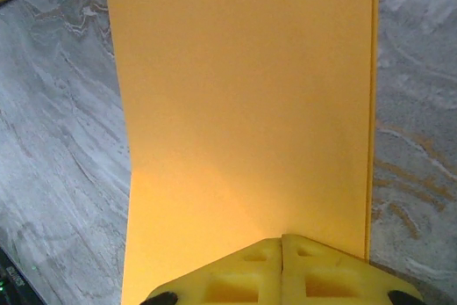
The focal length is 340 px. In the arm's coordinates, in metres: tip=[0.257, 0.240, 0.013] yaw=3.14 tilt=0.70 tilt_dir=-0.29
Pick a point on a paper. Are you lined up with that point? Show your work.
Paper: pixel (244, 23)
Where the gripper would land if it went straight down: (286, 251)
Gap right in the picture ≈ -0.011 m
Gap up in the picture ≈ 0.061 m
Picture right, in the arm's axes = (cos(yaw), sin(yaw)) = (cos(3.14), sin(3.14)) = (-1.000, 0.002)
Picture up, in the arm's axes = (-sin(yaw), cos(yaw)) = (-0.002, -1.000)
Move = gap right · picture right + gap up · picture up = -0.011 · (-1.000, 0.002) + 0.061 · (-0.002, -1.000) = (0.011, -0.061) m
Target = tip + move = (0.257, 0.240) + (0.011, -0.061) = (0.268, 0.179) m
Distance to move = √(0.011² + (-0.061)²) = 0.062 m
Lined up (within 0.02 m)? 0.062 ≥ 0.02, so no
